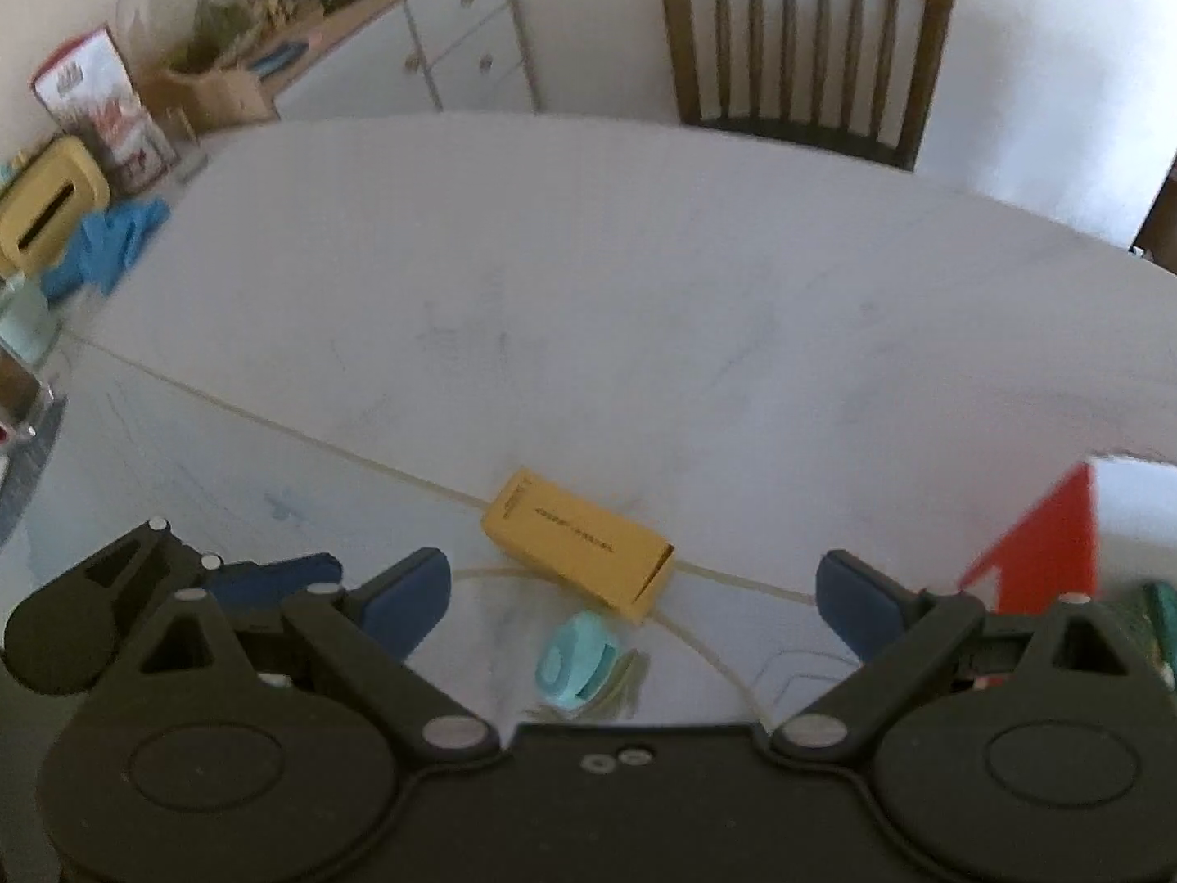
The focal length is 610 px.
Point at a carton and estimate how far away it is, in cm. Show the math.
Pixel: (579, 548)
Edge pixels: (495, 498), (663, 587)
Apparent size = sqrt((663 - 495)^2 + (587 - 498)^2) = 190 px
Actual size ≈ 7.6 cm
Distance from the camera = focal length * actual size / apparent size = 610 * 7.6 / 190 = 24.4 cm
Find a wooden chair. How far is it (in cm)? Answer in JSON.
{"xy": [802, 53], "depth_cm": 86.5}
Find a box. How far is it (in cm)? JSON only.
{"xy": [1052, 544], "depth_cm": 15.2}
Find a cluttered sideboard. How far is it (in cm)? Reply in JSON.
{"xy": [405, 20], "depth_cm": 72.5}
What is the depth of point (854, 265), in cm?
33.1
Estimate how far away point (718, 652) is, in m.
0.231
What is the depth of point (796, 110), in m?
0.955
